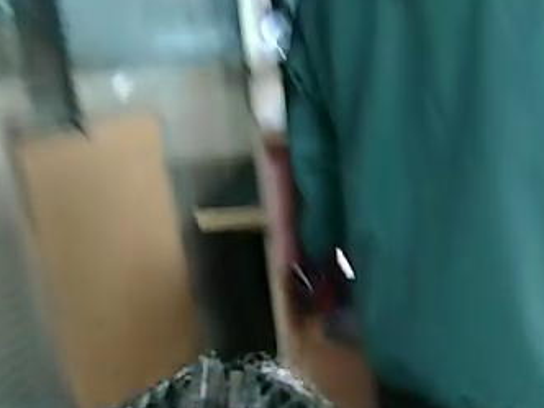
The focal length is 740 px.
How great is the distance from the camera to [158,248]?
1.485m

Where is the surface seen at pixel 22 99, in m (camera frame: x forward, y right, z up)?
(1.127, -0.378, 0.158)

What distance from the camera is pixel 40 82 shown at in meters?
1.165

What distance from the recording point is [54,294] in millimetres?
1178

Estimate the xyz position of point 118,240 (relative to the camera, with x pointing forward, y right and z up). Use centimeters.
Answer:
(135.1, -28.1, -6.6)

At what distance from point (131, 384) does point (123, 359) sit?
0.055 m

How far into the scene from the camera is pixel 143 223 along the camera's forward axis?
143.5 centimetres

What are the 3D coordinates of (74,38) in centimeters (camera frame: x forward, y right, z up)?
(126.2, -33.2, 27.7)

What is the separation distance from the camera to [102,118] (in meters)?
1.325

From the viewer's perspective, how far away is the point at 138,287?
1.410m

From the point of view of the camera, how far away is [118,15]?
1.400 meters

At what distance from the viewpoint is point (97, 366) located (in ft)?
4.167

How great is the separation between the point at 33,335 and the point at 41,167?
0.859 feet

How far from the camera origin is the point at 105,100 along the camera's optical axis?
1.337 metres
